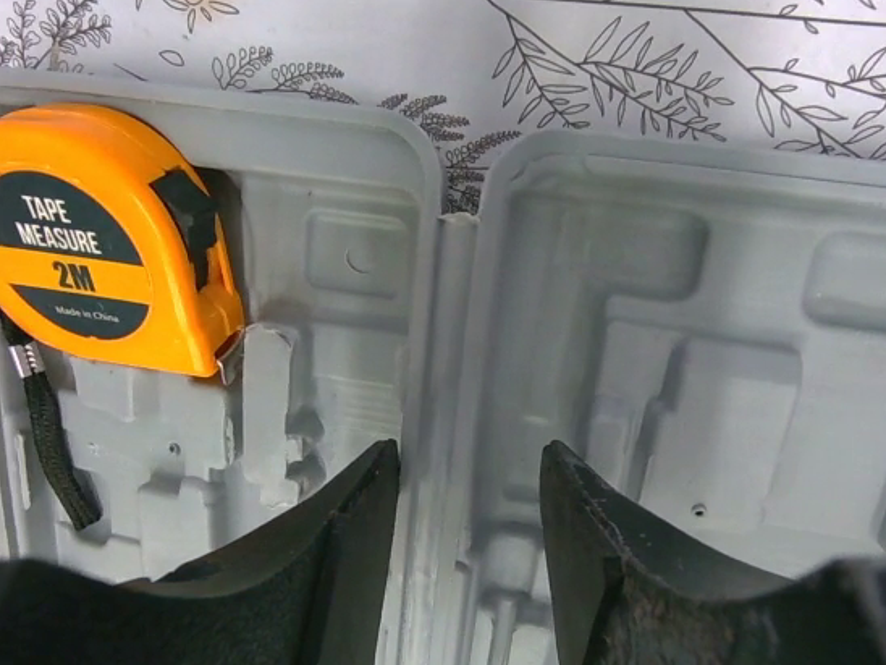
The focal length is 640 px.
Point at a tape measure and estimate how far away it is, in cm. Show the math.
Pixel: (86, 224)
Opposite edges: (55, 105), (121, 363)
Apparent span = sqrt((121 - 55)**2 + (363 - 105)**2) = 266 px
Actual span ~ 5.8 cm
Depth = focal length * actual span / apparent span = 640 * 5.8 / 266 = 14.0 cm
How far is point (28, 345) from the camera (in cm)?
17.1
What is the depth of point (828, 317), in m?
0.133
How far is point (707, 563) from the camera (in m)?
0.077
